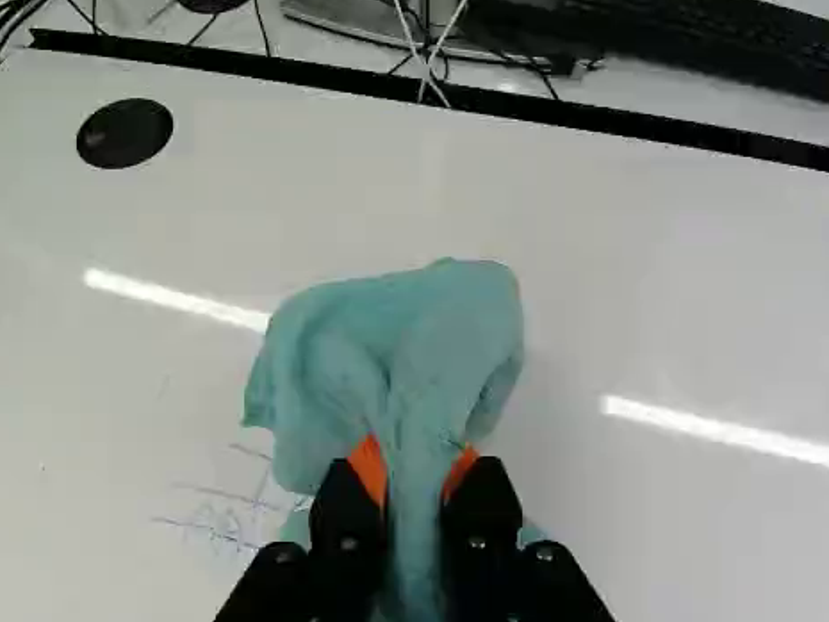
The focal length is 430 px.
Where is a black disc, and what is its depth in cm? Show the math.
Pixel: (127, 132)
Endpoints: (76, 145), (171, 122)
Apparent size = √((171 - 76)² + (145 - 122)²) = 98 px
Real size ≈ 9.0 cm
Distance = focal length × real size / apparent size = 430 × 9.0 / 98 = 39.5 cm
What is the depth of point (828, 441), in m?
0.293
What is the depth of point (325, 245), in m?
0.354
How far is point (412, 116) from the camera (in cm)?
40.3
